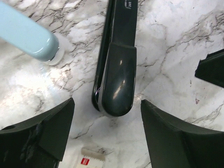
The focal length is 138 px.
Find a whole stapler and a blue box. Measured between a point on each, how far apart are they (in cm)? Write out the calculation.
Whole stapler: at (117, 80), depth ~ 11.2 cm
Blue box: at (24, 31), depth ~ 11.3 cm
Difference across the image ~ 8.8 cm
Depth difference = 11.3 - 11.2 = 0.1 cm
Distance = sqrt(difference across the image**2 + depth difference**2) = sqrt(8.8**2 + 0.1**2) = 8.8 cm
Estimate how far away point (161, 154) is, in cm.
8.7
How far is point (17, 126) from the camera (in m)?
0.08
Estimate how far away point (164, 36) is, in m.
0.19
